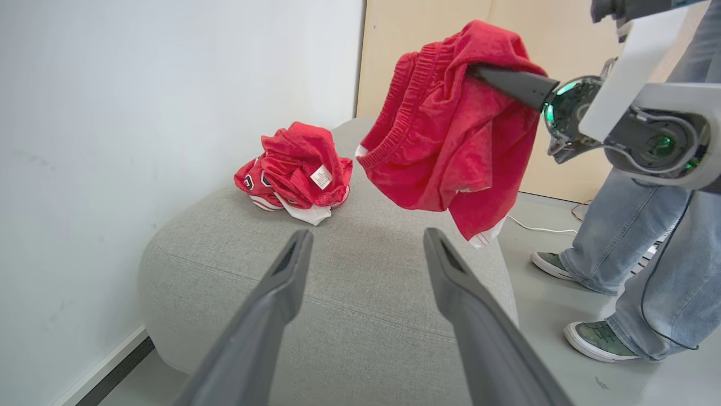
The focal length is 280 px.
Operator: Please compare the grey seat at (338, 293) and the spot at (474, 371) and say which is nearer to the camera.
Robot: the spot at (474, 371)
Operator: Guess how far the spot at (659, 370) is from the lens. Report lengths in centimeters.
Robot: approx. 65.5cm
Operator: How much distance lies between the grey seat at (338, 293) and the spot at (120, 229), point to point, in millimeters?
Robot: approx. 414mm
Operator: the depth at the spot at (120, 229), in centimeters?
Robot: approx. 46.4cm
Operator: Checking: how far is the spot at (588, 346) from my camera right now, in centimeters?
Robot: approx. 66.8cm
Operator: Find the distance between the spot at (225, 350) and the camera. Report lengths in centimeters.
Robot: approx. 6.2cm
